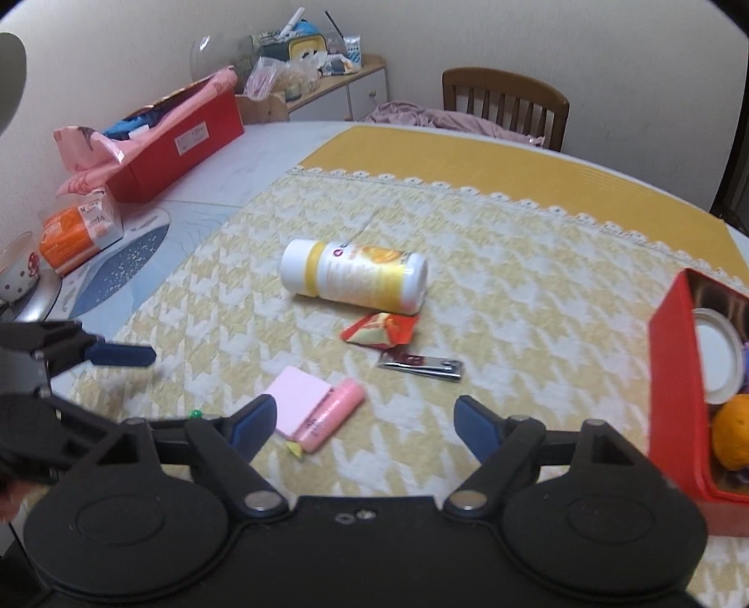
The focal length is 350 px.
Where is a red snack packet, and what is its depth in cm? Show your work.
Location: (380, 330)
Edges: (377, 348), (380, 312)
Apparent span = sqrt((380 - 377)^2 + (348 - 312)^2) = 36 px
True span: about 2.5 cm
Distance from the camera = focal length * true span / apparent span = 350 * 2.5 / 36 = 24.3 cm
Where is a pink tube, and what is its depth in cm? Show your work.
Location: (347, 395)
Edges: (318, 405), (340, 425)
Apparent span = sqrt((340 - 318)^2 + (425 - 405)^2) = 30 px
True span: about 1.8 cm
Distance from the camera = focal length * true span / apparent span = 350 * 1.8 / 30 = 21.0 cm
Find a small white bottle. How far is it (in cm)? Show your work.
Location: (363, 275)
Edges: (349, 303), (358, 245)
Apparent span = sqrt((358 - 349)^2 + (303 - 245)^2) = 59 px
True span: about 4.3 cm
Distance from the camera = focal length * true span / apparent span = 350 * 4.3 / 59 = 25.5 cm
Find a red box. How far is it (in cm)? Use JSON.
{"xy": [214, 123], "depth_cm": 55.2}
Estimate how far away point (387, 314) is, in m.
0.24
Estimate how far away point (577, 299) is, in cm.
25.8
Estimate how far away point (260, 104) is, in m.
0.63
